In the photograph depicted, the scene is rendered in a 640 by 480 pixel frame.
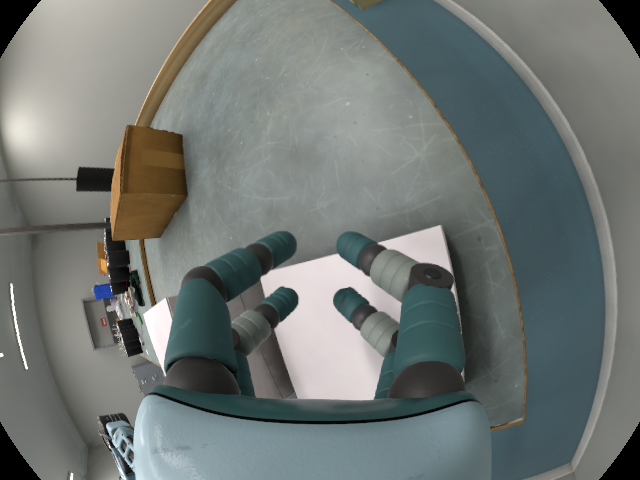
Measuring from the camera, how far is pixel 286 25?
271 millimetres

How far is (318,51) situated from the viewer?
0.794ft

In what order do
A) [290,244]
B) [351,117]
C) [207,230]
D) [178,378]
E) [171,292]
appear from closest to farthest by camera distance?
[178,378] → [290,244] → [351,117] → [207,230] → [171,292]

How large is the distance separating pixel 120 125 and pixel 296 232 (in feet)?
10.241

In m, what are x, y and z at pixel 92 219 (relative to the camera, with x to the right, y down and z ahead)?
(-4.649, -0.419, 2.806)

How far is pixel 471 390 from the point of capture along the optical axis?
16.5 centimetres

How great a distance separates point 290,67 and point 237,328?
0.356 m

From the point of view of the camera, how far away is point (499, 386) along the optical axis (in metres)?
0.147

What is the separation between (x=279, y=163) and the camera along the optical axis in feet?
0.943

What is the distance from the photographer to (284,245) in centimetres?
10.7

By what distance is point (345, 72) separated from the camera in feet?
0.737

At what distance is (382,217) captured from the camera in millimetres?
218

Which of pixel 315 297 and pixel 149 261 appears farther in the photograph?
pixel 149 261

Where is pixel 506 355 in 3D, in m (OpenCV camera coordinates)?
(0.191, 0.118, 0.148)

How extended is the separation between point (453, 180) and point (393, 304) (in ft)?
0.416

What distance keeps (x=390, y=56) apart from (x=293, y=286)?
11.42 inches

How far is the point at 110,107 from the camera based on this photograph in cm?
135.8

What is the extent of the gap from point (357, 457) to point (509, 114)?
1.159 m

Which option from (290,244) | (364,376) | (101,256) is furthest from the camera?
(101,256)

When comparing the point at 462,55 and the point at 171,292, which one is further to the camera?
the point at 462,55

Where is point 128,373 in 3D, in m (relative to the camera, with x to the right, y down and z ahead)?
(-3.926, 2.737, 2.731)

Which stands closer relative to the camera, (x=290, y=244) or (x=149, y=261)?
(x=290, y=244)

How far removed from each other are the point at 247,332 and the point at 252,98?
0.371 meters
